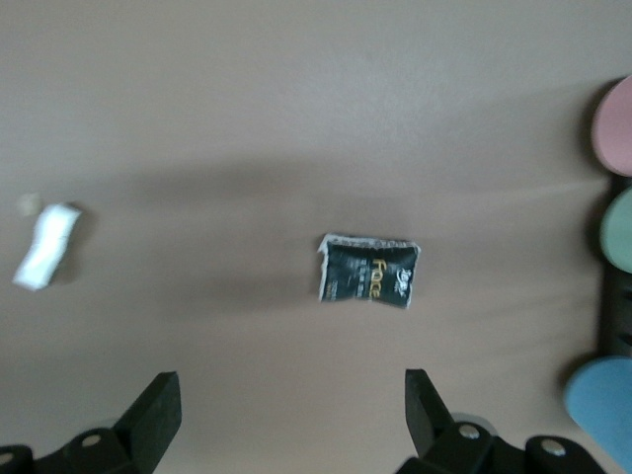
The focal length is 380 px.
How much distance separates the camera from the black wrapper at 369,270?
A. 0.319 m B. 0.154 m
A. 0.319 m

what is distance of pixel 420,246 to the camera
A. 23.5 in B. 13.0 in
B. 13.0 in

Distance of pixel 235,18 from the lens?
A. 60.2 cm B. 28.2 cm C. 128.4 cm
B. 28.2 cm

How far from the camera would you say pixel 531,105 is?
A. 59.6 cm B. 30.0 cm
B. 30.0 cm

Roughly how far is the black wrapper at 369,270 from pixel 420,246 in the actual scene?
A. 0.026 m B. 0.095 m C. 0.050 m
C. 0.050 m

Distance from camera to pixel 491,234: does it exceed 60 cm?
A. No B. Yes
A. No

